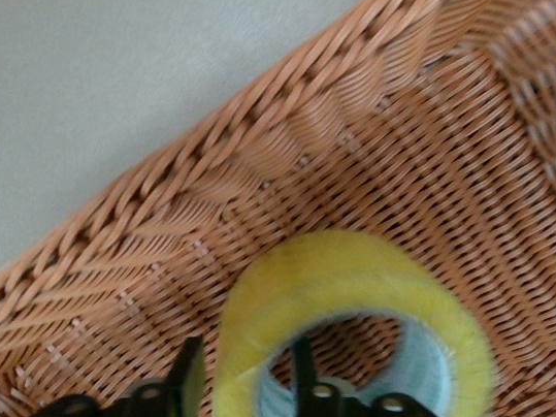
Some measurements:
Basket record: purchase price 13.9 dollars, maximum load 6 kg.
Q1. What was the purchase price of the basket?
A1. The basket's purchase price was 13.9 dollars.

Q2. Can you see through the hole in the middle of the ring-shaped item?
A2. Yes, the surface behind it shows through the hole.

Q3. What's the distance to the tape at (352, 309) from the camera position? Answer in a sentence.
A3. That's 5.5 in.

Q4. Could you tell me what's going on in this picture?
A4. A roll of yellowish tape sits in a brown wicker basket on a plain grey surface, with the dark fingers of a gripper reaching in at the bottom.

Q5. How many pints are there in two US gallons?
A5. There are 16 pints in two US gallons.

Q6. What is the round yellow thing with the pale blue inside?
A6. It is a roll of tape.

